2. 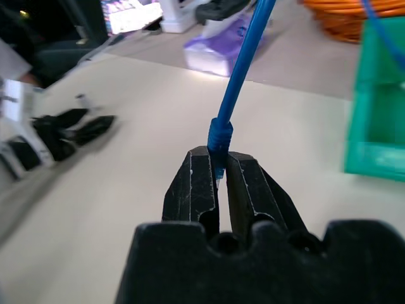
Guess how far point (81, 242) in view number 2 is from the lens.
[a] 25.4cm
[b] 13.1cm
a
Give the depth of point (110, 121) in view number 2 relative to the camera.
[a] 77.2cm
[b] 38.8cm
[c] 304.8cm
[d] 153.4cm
b
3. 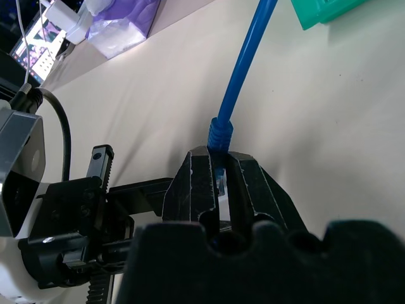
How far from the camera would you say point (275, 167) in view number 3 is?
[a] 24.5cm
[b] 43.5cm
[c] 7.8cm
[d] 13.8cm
d
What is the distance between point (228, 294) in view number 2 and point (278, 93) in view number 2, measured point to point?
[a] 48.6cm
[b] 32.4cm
b
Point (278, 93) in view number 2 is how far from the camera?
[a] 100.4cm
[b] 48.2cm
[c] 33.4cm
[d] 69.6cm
c
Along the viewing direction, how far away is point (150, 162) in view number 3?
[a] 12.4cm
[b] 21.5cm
b
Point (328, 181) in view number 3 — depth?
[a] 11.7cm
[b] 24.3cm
a
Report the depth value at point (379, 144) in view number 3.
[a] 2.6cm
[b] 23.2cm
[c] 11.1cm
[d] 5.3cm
c
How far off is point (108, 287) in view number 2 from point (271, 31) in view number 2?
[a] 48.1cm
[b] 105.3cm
a
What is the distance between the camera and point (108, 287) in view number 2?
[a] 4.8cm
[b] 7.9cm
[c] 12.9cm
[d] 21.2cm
d
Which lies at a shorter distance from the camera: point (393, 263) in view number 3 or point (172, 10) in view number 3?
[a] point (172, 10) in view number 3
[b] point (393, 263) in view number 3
b
